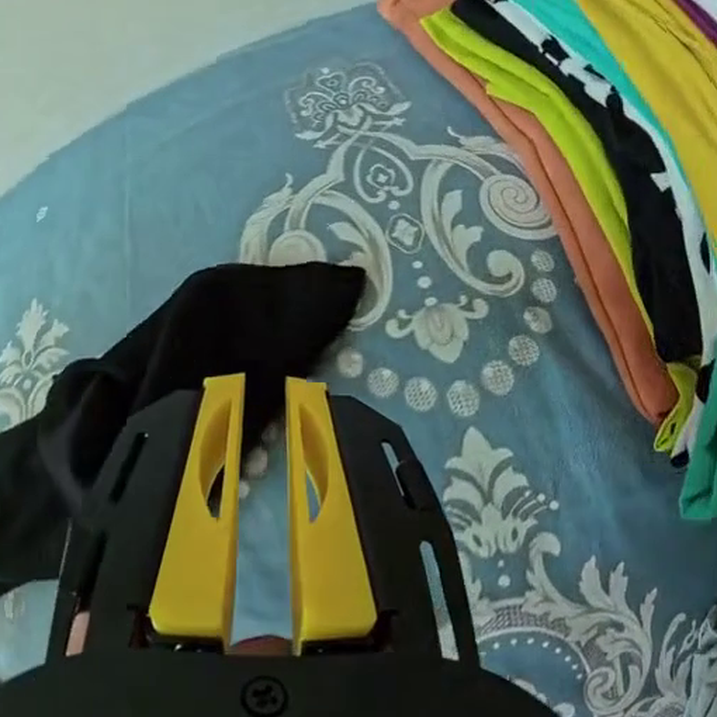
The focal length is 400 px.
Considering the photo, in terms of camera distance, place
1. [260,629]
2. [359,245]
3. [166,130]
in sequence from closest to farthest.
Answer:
[260,629]
[359,245]
[166,130]

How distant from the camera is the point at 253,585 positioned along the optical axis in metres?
0.25

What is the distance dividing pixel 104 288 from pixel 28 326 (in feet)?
0.47

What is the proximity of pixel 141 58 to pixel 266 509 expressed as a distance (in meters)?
0.61

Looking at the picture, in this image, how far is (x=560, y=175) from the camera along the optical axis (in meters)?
0.25

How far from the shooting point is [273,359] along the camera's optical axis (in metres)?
0.28

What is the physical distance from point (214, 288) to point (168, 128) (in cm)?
30.5

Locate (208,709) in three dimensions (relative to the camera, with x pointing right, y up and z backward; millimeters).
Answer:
(-17, -46, -36)

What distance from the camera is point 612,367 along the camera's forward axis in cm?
25.1

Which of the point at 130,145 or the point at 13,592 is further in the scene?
the point at 130,145

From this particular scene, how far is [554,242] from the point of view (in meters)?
0.29

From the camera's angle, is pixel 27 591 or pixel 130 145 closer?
pixel 27 591

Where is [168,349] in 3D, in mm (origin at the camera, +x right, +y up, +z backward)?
(-137, 9, -264)

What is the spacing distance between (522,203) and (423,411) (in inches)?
7.33

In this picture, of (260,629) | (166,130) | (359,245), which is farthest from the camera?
(166,130)

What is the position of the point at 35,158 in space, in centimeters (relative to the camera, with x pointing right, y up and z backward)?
(-53.3, 37.4, -48.9)

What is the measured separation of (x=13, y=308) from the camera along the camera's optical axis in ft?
1.32

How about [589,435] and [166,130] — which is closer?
[589,435]

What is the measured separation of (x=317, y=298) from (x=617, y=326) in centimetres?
20.8

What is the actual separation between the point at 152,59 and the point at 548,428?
2.129ft

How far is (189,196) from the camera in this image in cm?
37.8

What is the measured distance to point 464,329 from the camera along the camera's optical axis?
0.921 feet

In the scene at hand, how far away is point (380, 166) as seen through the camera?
33.9 centimetres
